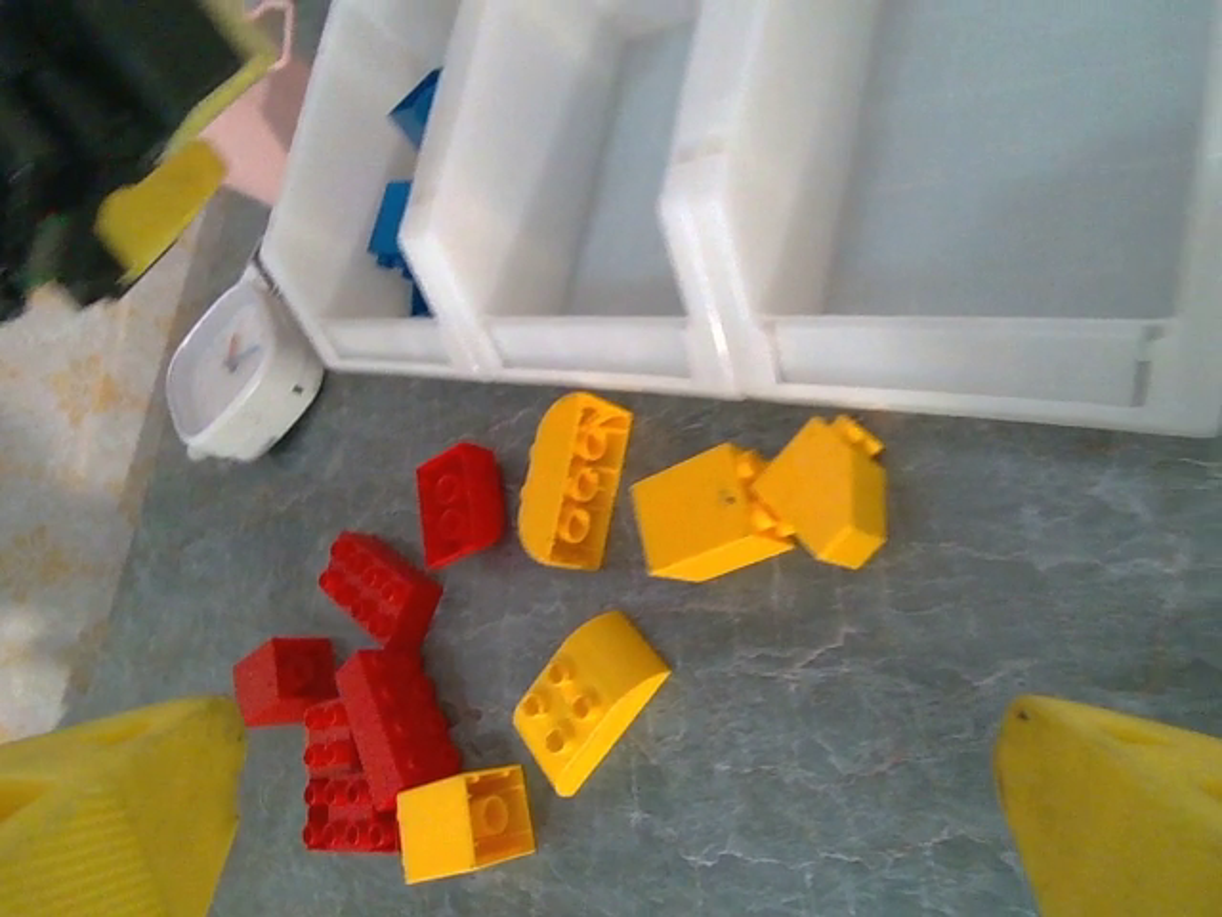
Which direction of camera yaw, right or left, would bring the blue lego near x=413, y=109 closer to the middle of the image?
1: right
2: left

2

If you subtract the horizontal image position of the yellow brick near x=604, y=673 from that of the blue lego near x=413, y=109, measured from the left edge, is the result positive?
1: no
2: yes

1

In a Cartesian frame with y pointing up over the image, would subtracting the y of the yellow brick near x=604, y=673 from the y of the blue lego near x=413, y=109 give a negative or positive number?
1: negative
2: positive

2

